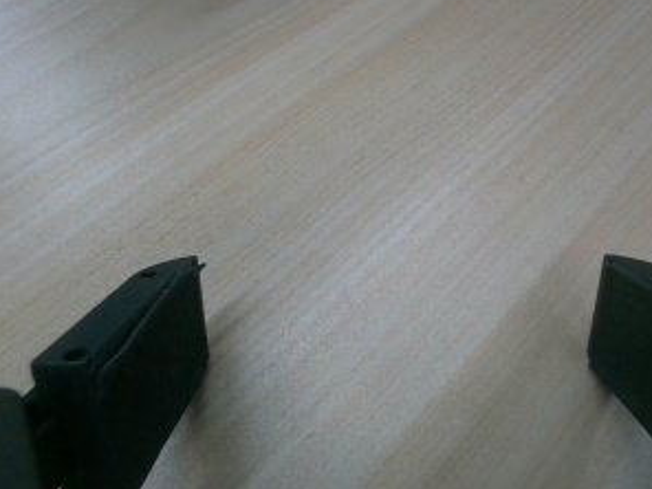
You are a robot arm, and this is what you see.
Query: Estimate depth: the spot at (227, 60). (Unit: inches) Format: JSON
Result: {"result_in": 6}
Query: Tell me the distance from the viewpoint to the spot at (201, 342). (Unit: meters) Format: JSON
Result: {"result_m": 0.10}
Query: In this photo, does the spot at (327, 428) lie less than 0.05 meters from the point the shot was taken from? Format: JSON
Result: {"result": false}
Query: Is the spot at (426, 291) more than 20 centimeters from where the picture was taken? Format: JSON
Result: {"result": false}
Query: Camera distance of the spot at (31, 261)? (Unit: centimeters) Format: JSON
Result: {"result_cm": 12}
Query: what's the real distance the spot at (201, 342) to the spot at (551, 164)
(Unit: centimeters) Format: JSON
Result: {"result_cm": 10}
